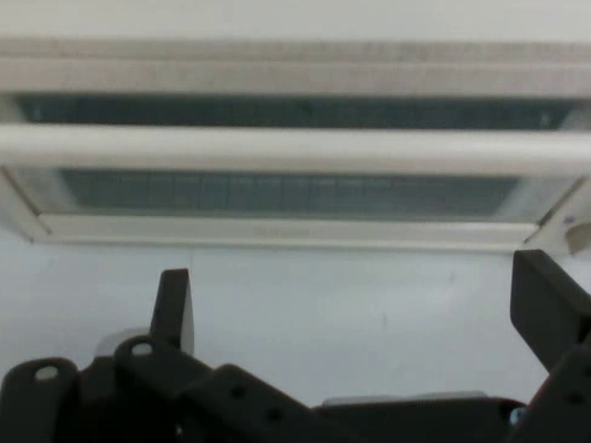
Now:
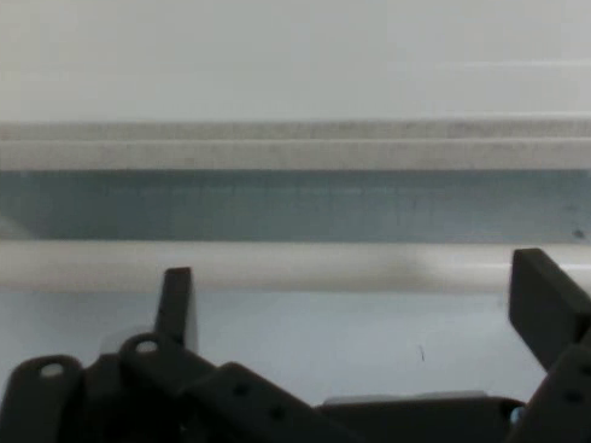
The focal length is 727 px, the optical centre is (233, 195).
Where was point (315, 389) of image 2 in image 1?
[295, 349]
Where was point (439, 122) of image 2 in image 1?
[398, 43]
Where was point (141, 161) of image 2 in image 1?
[177, 80]
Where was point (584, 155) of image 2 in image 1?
[502, 78]
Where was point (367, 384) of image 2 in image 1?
[340, 346]
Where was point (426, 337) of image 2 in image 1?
[392, 307]
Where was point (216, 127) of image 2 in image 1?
[237, 45]
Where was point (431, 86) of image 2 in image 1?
[392, 18]
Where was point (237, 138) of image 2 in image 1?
[251, 56]
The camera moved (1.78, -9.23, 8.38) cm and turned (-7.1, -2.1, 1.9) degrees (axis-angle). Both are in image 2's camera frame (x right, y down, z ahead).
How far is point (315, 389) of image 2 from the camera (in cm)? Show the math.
Match in image 1: (295, 349)
Lens distortion: small
Corrected for the turn = (295, 349) rotated by (7.1, 2.1, -1.9) degrees = (324, 255)
Disparity in y = 255 - 389 = -134 px
Pixels from centre = 255 - 195 = 60 px
Depth = (focal length * move down - pixels from centre * move ahead) / disparity = (727 * (-9.23) - 60 * 8.38) / (-134) = (-6710.21 - 502.8) / (-134) = -7213.01 / (-134) = 53.8 cm
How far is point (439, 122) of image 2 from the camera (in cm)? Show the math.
Match in image 1: (398, 43)
Lens distortion: small
Corrected for the turn = (398, 43) rotated by (7.1, 2.1, -1.9) degrees = (426, -62)
Disparity in y = -62 - 122 = -184 px
Pixels from centre = -62 - 195 = -257 px
Depth = (focal length * move down - pixels from centre * move ahead) / disparity = (727 * (-9.23) - (-257) * 8.38) / (-184) = (-6710.21 - (-2153.66)) / (-184) = -4556.55 / (-184) = 24.8 cm
